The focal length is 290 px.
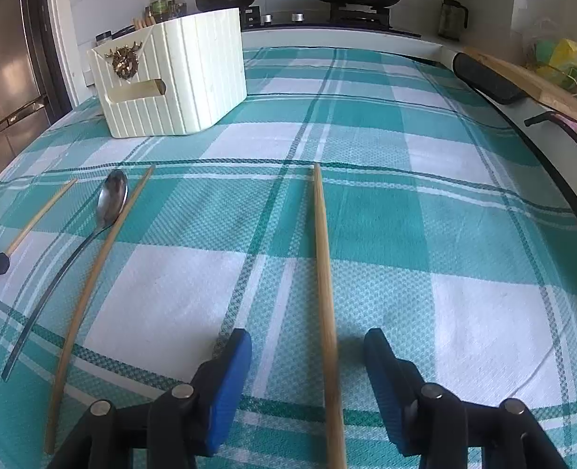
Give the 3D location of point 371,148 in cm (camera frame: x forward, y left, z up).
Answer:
(23.8, -7.1, 7.7)

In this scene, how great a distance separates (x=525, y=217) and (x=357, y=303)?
0.543 feet

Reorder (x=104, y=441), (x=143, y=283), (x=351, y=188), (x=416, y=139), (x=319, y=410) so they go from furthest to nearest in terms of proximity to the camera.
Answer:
(x=416, y=139)
(x=351, y=188)
(x=143, y=283)
(x=319, y=410)
(x=104, y=441)

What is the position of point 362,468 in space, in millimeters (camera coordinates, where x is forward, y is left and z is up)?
(81, -27, -89)

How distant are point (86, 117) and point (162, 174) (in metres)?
0.387

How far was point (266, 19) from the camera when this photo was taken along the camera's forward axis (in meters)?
0.658

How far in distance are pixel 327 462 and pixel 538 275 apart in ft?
0.550

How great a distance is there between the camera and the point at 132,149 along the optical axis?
0.275 meters

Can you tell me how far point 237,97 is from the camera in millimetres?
324

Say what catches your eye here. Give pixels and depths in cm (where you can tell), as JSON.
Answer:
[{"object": "spoon", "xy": [109, 207], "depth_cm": 18.8}, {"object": "cutting board", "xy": [541, 84]}]

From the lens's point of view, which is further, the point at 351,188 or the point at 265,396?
the point at 351,188

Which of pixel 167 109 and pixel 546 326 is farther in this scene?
pixel 167 109

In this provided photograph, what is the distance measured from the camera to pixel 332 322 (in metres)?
0.127

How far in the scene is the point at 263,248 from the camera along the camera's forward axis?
0.163 m

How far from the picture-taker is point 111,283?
151 mm

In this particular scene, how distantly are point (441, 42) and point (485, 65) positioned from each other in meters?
0.339

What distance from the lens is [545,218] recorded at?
0.171 meters

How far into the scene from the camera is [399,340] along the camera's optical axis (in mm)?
119
